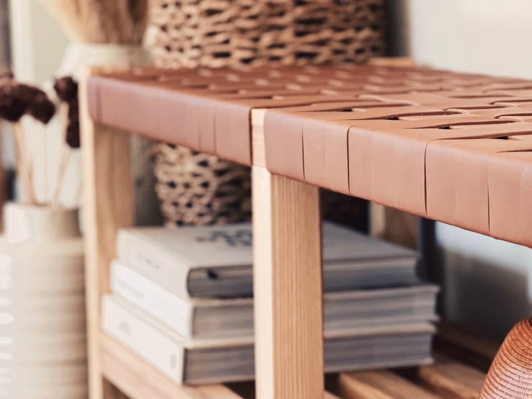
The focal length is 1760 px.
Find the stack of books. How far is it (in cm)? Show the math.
Position in the image: (216, 301)
Edges: (104, 297), (433, 308)
Span in the image = sqrt((433 - 104)**2 + (308 - 297)**2) = 329 px
Physical span ~ 31.0 cm
Distance = focal length * physical span / span in the image = 1760 * 31.0 / 329 = 165.8 cm
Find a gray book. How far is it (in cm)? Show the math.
Position in the image: (241, 349)
Edges: (104, 329), (431, 354)
Span in the image = sqrt((431 - 104)**2 + (354 - 329)**2) = 328 px
Physical span ~ 30.8 cm
Distance = focal length * physical span / span in the image = 1760 * 30.8 / 328 = 165.3 cm
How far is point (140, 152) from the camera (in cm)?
199.1
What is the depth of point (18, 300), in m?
1.860
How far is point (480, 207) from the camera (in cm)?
110.1
